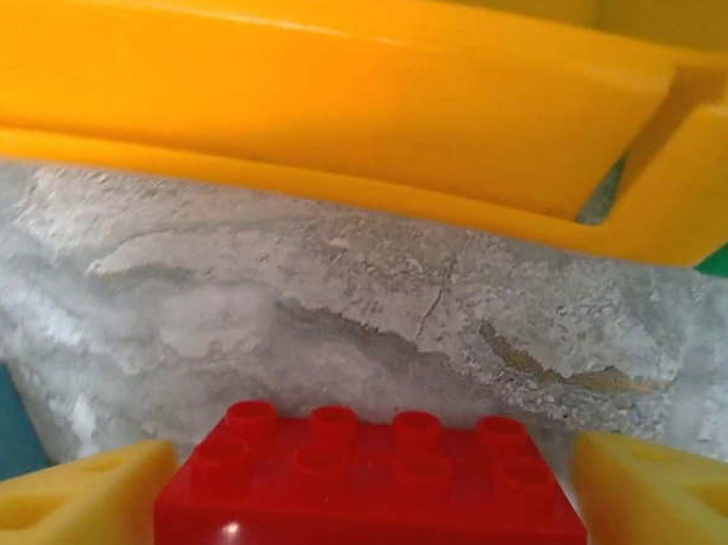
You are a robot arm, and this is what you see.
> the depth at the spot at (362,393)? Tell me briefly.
Maybe 0.10 metres.
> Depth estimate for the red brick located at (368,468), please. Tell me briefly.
0.08 metres from the camera.
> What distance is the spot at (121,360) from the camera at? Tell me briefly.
Roughly 0.10 metres.
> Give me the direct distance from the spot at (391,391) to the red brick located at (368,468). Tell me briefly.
About 0.02 metres, straight-line.
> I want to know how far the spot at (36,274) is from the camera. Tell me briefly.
Somewhere near 0.10 metres.
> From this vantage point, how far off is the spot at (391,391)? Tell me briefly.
Approximately 0.10 metres.
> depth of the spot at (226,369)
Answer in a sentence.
I'd say 0.10 metres.
